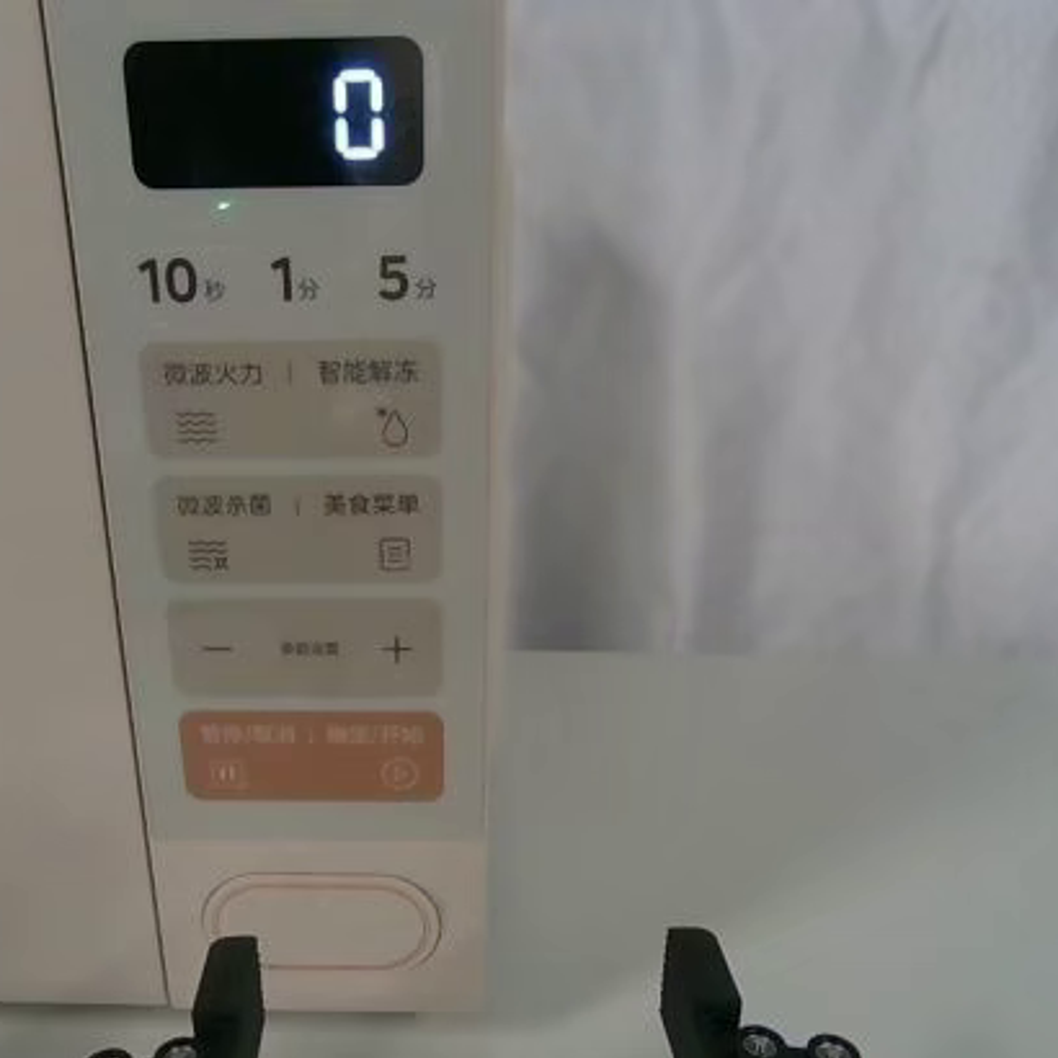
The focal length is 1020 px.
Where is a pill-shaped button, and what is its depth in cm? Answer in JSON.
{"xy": [318, 917], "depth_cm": 24.6}
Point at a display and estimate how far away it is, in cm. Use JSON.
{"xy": [274, 109], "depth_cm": 17.9}
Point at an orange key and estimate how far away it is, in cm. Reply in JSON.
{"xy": [313, 757], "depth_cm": 22.8}
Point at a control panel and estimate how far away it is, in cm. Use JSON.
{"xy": [279, 465], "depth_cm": 20.3}
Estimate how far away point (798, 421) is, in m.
0.531
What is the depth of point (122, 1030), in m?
0.267
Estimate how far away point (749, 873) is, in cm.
33.0
